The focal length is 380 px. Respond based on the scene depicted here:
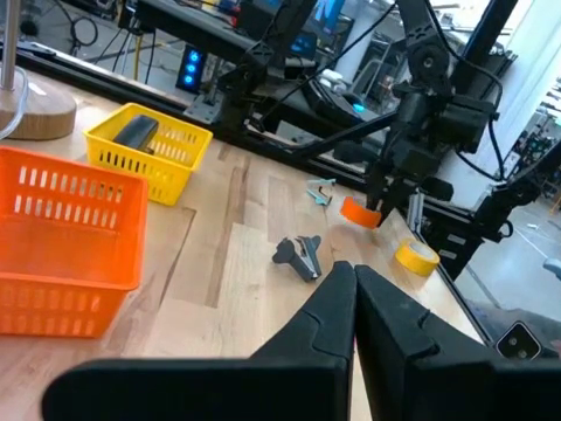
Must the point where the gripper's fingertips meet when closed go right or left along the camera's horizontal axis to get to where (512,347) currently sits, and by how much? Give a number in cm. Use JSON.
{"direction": "right", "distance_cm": 24.1}

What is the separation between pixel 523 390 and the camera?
0.109 feet

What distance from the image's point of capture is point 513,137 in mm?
3104

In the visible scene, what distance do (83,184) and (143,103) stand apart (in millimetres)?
424

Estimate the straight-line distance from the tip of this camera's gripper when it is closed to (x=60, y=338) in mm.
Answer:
228

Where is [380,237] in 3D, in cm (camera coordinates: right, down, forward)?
(16.7, 4.6, 61.5)

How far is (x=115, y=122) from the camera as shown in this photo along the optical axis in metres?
0.47

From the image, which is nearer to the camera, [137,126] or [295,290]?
[295,290]

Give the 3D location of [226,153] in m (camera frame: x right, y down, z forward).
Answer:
(-0.093, -0.099, 0.677)

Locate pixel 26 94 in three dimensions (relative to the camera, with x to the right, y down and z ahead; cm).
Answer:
(-29.0, -13.4, 46.5)

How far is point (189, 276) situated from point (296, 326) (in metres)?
0.30

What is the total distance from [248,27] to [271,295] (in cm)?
100.9

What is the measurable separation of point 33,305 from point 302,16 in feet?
1.85

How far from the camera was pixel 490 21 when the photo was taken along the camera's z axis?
624 millimetres

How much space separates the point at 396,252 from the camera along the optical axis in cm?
57.4

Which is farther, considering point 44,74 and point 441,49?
point 44,74

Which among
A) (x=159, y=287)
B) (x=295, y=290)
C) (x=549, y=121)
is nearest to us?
(x=159, y=287)

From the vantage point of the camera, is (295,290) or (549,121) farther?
(549,121)

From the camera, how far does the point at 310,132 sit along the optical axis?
3.504ft

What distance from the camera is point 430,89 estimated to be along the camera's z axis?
526 millimetres

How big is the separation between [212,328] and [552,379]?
0.30 meters

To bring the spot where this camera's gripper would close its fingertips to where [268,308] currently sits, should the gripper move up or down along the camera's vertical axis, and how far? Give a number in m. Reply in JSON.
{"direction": "down", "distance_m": 0.072}

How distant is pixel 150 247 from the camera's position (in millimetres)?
372

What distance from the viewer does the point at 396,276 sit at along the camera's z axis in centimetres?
51.6

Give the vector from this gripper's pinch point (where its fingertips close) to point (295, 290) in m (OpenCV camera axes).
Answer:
(-0.005, 0.064, 0.291)

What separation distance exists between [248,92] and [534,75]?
3.31 metres

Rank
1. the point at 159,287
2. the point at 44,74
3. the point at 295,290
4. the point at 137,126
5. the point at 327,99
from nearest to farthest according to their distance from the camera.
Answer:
the point at 159,287 < the point at 295,290 < the point at 137,126 < the point at 44,74 < the point at 327,99
